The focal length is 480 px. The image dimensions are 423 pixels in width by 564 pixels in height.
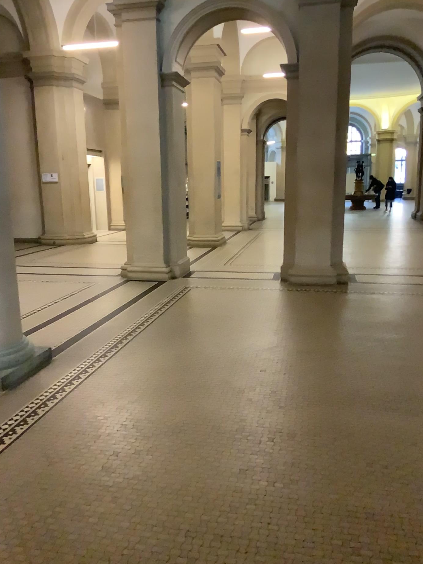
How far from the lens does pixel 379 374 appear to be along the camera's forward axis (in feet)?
12.7

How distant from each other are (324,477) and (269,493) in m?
0.33

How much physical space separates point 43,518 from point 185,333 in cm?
271

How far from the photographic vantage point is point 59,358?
13.9 ft

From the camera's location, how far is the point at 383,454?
276 cm

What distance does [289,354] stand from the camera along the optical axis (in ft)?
14.2

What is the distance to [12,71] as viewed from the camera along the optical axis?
161 inches

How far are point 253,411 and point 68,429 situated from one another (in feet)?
3.97

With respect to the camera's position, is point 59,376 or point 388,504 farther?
point 59,376

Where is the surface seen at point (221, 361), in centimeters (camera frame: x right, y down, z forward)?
(9, 68, 419)

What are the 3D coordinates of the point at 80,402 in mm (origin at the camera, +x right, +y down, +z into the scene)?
(-934, 854, 3451)

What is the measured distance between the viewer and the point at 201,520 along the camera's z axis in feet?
7.37

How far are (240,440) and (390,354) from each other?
198 centimetres

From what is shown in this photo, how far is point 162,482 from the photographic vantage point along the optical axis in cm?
253

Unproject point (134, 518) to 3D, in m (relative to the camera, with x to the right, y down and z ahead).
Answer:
(-0.35, 1.10, 2.26)

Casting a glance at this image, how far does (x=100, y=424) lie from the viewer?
10.3 feet

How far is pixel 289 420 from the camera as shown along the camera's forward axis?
316 cm

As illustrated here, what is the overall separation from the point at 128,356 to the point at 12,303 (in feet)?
3.52

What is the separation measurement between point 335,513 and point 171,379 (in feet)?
5.93
